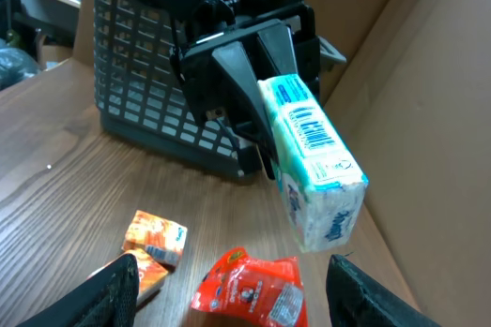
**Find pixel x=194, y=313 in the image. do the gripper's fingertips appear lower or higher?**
higher

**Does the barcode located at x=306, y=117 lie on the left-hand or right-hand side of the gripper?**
right

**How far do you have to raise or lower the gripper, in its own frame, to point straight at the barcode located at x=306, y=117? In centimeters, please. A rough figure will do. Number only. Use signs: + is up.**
3

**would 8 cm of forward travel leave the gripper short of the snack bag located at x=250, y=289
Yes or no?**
yes

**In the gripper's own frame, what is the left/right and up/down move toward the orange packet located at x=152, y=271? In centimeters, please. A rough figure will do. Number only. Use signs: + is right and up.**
[-9, -18]

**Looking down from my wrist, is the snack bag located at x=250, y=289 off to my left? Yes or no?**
no

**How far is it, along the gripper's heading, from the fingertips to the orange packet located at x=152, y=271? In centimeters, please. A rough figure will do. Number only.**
18

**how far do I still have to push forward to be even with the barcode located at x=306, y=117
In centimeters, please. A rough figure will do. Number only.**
5

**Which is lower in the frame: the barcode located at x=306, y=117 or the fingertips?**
the fingertips

